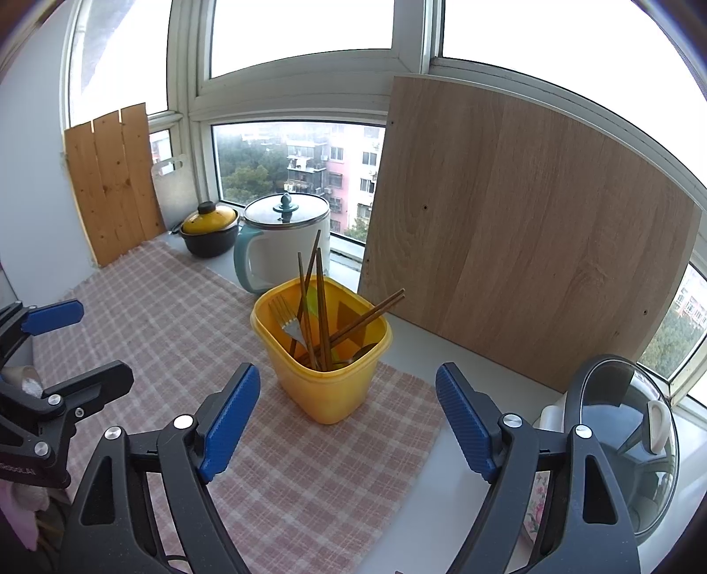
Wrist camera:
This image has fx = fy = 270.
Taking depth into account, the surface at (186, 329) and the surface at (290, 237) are 257 millimetres apart.
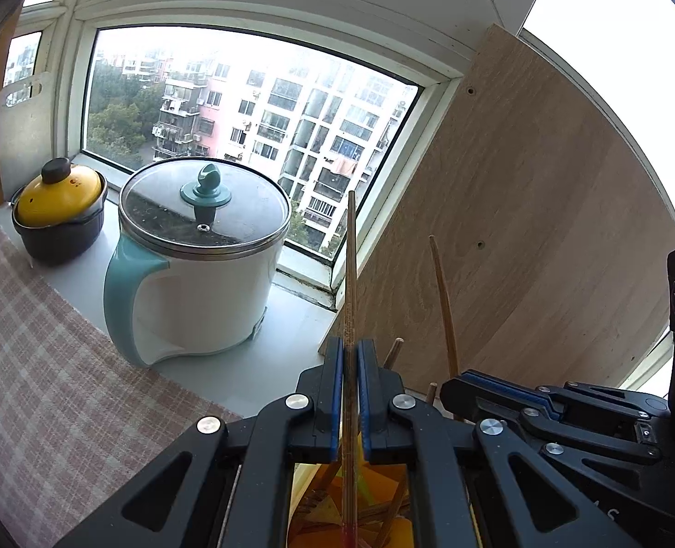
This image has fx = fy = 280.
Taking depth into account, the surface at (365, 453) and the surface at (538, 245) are 270 millimetres apart.
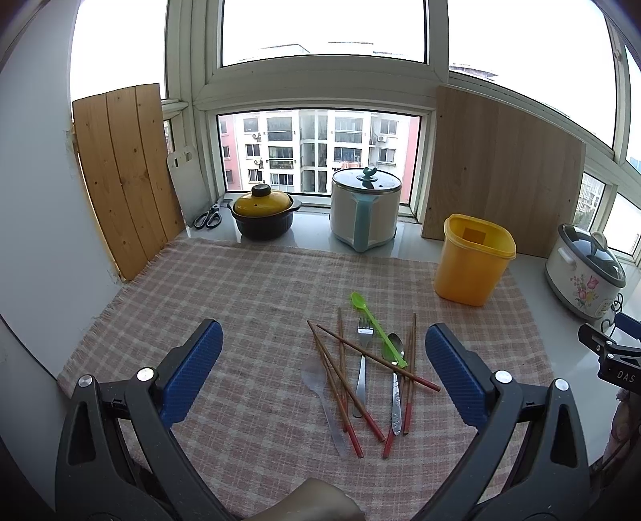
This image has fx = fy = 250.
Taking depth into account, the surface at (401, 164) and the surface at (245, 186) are 520 millimetres apart.
